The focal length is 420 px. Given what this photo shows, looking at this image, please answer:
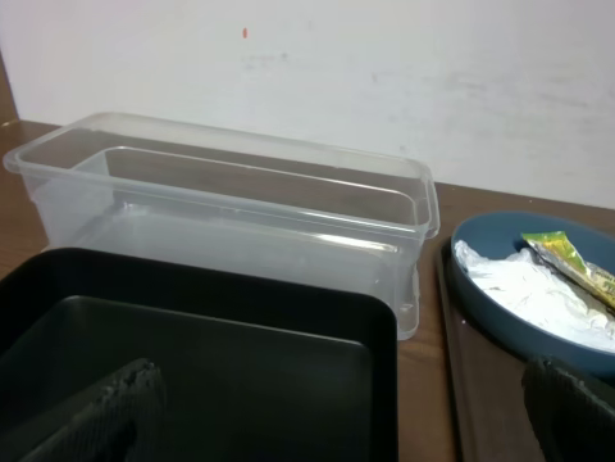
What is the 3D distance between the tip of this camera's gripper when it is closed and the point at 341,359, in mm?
224

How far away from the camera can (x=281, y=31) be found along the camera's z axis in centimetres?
55.0

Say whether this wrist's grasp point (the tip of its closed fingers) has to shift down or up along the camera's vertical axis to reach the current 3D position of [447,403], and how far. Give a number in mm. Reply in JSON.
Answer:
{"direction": "down", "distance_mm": 87}

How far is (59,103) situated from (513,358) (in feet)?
2.321

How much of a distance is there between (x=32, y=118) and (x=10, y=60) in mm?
84

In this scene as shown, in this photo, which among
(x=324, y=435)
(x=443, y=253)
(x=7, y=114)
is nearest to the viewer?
(x=324, y=435)

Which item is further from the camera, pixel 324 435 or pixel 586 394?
pixel 324 435

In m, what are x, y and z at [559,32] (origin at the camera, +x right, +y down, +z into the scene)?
(0.311, -0.245, 0.486)

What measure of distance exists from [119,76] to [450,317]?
564mm

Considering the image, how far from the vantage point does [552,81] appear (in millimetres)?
513

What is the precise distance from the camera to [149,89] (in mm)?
624

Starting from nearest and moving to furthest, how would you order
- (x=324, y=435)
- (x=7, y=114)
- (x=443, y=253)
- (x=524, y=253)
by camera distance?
(x=324, y=435)
(x=524, y=253)
(x=443, y=253)
(x=7, y=114)

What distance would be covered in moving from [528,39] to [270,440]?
20.95 inches

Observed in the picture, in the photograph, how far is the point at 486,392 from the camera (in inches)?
11.39

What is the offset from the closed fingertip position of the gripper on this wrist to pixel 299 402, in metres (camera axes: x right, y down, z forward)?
(-0.012, 0.079, 0.181)

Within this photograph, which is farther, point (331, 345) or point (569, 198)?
point (569, 198)

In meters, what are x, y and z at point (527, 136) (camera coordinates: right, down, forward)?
(0.305, -0.131, 0.552)

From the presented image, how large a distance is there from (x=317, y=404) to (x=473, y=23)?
0.480 metres

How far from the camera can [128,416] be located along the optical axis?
0.087 metres

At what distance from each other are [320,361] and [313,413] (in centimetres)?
4.4

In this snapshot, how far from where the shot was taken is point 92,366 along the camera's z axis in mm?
290

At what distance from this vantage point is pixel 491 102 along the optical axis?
1.772 ft

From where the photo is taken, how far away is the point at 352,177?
1.326 ft

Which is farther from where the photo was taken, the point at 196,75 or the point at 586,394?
the point at 196,75

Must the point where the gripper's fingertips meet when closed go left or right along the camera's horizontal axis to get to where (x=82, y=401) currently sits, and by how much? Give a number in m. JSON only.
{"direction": "left", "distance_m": 0.046}

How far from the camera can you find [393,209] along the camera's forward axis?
0.406m

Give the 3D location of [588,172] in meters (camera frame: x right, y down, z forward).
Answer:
(0.401, -0.083, 0.559)
